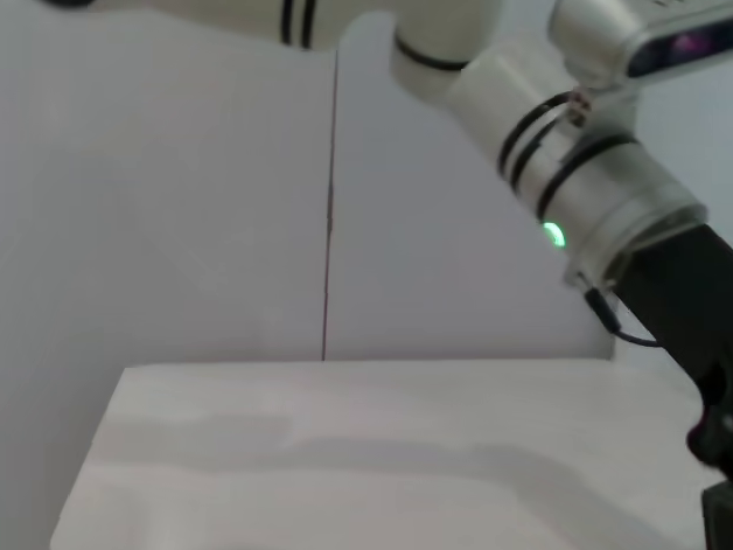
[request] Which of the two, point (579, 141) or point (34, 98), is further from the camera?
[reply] Point (34, 98) is deeper.
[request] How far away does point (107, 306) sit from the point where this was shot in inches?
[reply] Its depth is about 29.3 inches.
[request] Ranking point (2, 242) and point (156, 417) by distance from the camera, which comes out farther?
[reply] Point (2, 242) lies farther out.
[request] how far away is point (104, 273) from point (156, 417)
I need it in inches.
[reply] Roughly 8.1 inches in a straight line.
